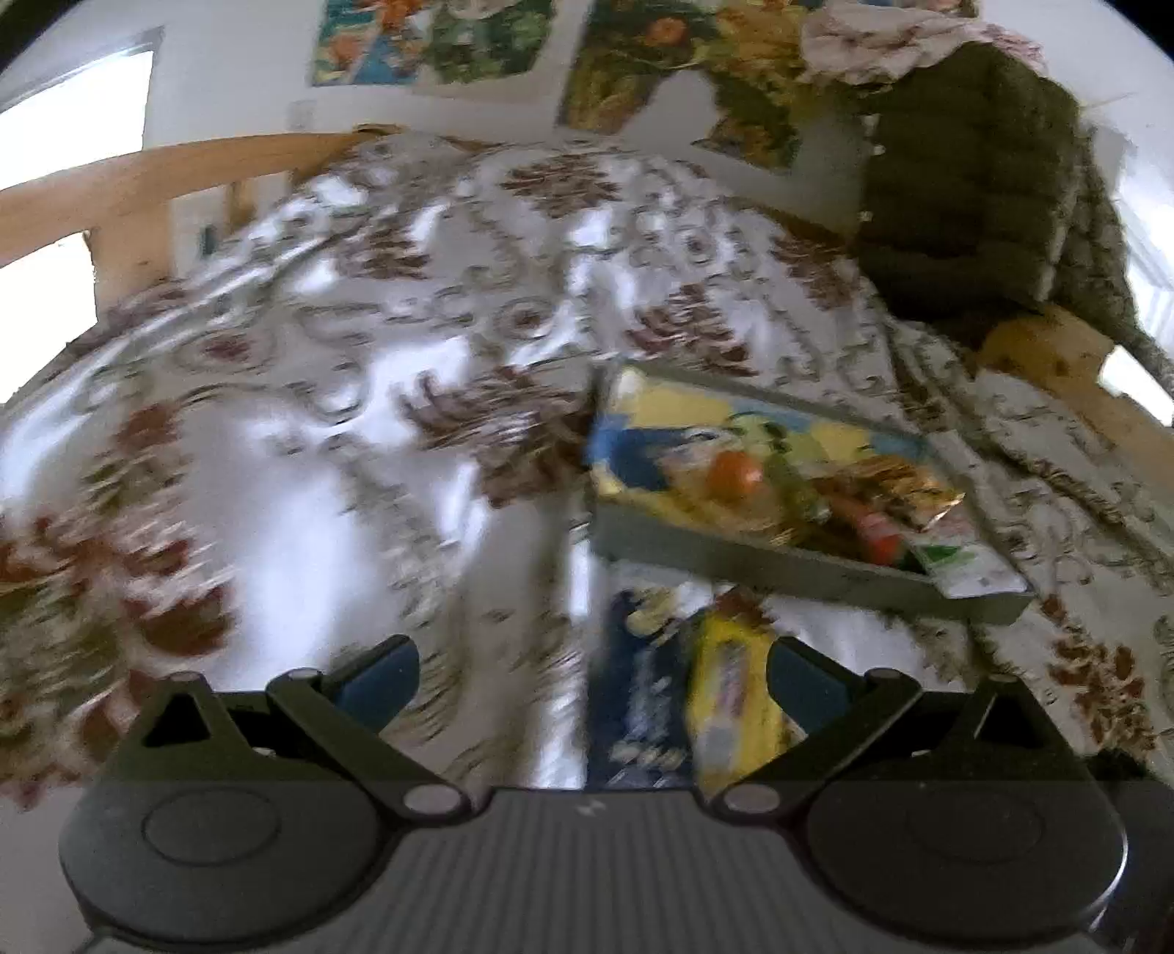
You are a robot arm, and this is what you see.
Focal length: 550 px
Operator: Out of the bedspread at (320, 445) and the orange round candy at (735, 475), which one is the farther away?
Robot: The orange round candy.
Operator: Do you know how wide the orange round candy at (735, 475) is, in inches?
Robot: ~1.4 inches.
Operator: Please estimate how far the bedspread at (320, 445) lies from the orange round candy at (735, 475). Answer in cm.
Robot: ~25.3 centimeters.
